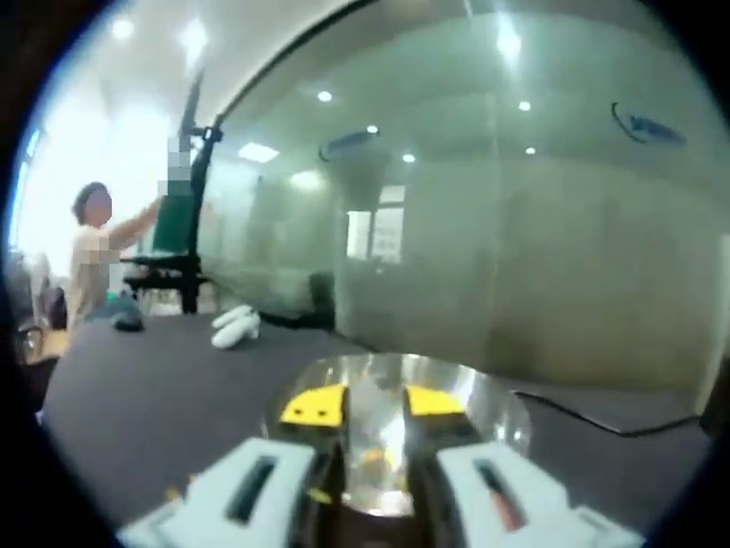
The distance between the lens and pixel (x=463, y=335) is 45.8cm.
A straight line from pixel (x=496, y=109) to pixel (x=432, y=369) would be 51.8cm long.
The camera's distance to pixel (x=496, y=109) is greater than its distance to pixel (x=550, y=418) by 15.0cm.
